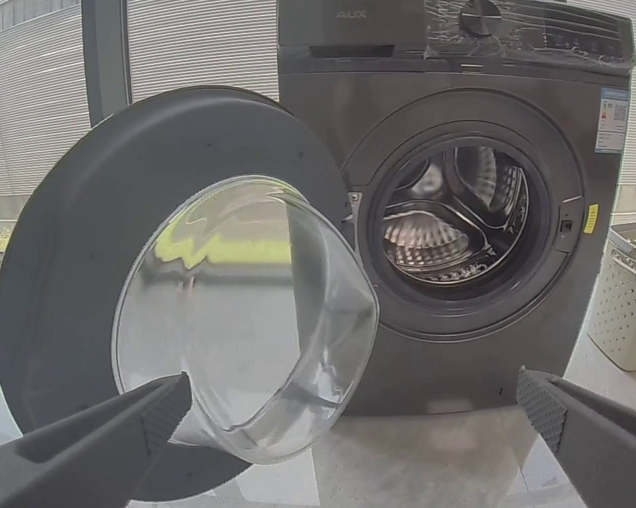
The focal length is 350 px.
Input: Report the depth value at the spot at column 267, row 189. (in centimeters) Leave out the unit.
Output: 34.3
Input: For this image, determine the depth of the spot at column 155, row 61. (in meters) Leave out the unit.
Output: 1.041
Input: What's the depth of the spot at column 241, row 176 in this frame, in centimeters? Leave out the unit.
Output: 31.4
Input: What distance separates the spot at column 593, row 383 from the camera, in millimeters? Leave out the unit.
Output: 720
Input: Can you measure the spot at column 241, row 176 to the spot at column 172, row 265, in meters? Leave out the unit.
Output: 0.101
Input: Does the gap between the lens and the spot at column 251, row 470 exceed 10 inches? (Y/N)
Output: Y
